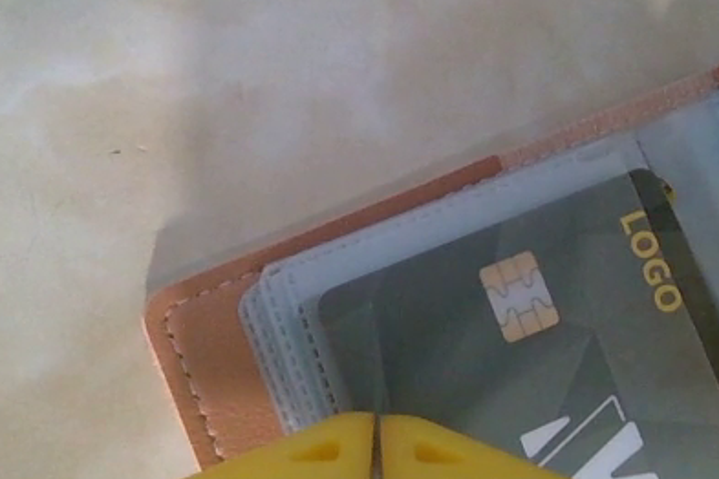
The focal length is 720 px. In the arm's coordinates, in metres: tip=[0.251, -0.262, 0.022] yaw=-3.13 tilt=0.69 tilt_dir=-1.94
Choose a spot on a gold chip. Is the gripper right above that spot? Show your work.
Gold chip: pixel (520, 297)
Spot straight below the gripper: (355, 439)
Error right in the image ≈ 0.020 m
Error up in the image ≈ 0.021 m
Image right, in the arm's axes = (cos(yaw), sin(yaw)) = (cos(-3.13), sin(-3.13)) = (-1.000, -0.012)
Image up, in the arm's axes = (-sin(yaw), cos(yaw)) = (0.012, -1.000)
Move = error right * image right + error up * image up = 0.020 * (-1.000, -0.012) + 0.021 * (0.012, -1.000) = (-0.020, -0.021) m
New position = tip + move = (0.251, -0.262) + (-0.020, -0.021) = (0.231, -0.283) m
Length of the move = sqrt((-0.020)^2 + (-0.021)^2) = 0.029 m
Lined up (within 0.02 m)? 0.029 >= 0.02, so no
